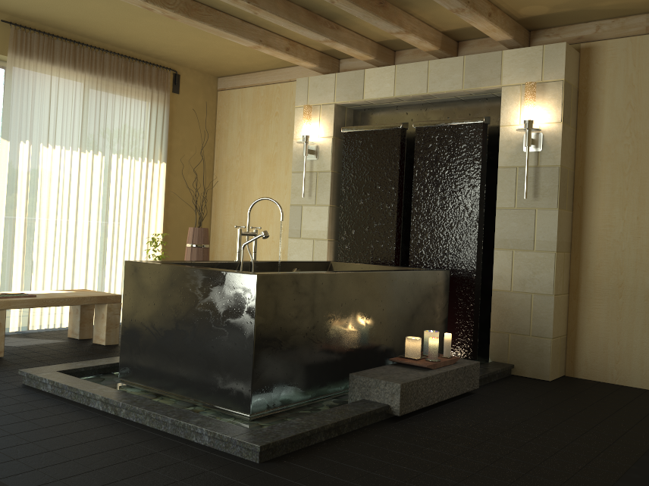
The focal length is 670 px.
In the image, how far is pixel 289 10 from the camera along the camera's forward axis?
191 inches

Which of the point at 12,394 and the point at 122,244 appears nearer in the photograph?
the point at 12,394

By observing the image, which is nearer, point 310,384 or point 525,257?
point 310,384

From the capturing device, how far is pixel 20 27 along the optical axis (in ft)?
18.0

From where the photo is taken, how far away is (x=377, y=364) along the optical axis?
168 inches

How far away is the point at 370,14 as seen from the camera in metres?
4.63

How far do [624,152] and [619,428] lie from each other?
2.13 m

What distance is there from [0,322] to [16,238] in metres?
1.21

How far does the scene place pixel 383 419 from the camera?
3584mm

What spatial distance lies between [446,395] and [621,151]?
2302 mm

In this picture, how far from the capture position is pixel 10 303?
4.63m

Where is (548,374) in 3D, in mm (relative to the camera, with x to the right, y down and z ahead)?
(1592, 935, 4860)

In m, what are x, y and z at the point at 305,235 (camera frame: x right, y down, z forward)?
(-0.17, -0.07, 6.19)

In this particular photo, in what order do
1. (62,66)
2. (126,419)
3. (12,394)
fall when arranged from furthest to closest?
1. (62,66)
2. (12,394)
3. (126,419)

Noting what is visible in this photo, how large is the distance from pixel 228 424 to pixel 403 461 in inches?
31.3

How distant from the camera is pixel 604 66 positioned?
4980 mm

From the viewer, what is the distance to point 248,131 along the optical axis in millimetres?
7102

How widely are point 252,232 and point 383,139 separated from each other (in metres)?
1.63

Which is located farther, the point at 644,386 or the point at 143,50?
the point at 143,50

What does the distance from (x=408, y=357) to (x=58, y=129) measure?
3.74 m

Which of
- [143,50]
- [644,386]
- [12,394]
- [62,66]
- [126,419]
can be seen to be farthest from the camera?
[143,50]

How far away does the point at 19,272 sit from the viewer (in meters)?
5.61

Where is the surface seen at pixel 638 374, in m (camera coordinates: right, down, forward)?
(2.20, 0.92, 4.82)
